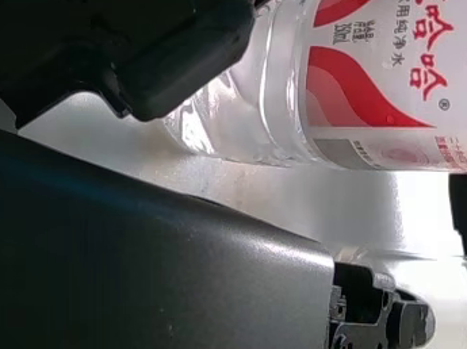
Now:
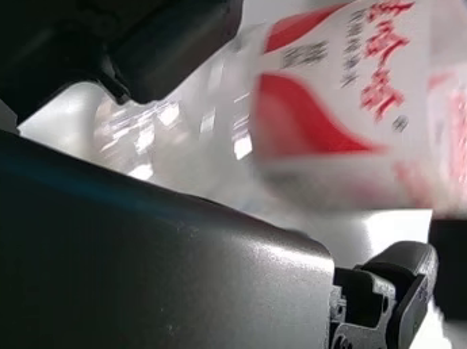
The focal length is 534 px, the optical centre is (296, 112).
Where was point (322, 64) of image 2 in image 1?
[372, 42]
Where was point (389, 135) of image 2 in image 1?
[433, 114]
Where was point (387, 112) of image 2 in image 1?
[433, 93]
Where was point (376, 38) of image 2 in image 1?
[424, 21]
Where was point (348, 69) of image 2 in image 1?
[397, 50]
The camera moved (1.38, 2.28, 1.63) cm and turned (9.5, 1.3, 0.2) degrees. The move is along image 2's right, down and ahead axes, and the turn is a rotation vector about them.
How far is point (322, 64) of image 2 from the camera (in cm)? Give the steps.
Same point in image 1: (372, 42)
Lens distortion: small
Corrected for the turn = (372, 42) rotated by (-9.5, -1.3, -0.2) degrees = (359, 131)
Shift in y = 131 − 64 = 67 px
Pixels from centre = 131 − 112 = 19 px
Depth = (focal length × move down − pixels from centre × move ahead) / shift = (534 × 2.28 − 19 × 1.63) / 67 = (1217.52 − 30.97) / 67 = 1186.55 / 67 = 17.7 cm
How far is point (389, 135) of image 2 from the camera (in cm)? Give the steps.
Same point in image 1: (433, 114)
Lens distortion: small
Corrected for the turn = (433, 114) rotated by (-9.5, -1.3, -0.2) degrees = (422, 203)
Shift in y = 203 − 135 = 68 px
Pixels from centre = 203 − 112 = 91 px
Depth = (focal length × move down − pixels from centre × move ahead) / shift = (534 × 2.28 − 91 × 1.63) / 68 = (1217.52 − 148.33) / 68 = 1069.19 / 68 = 15.7 cm
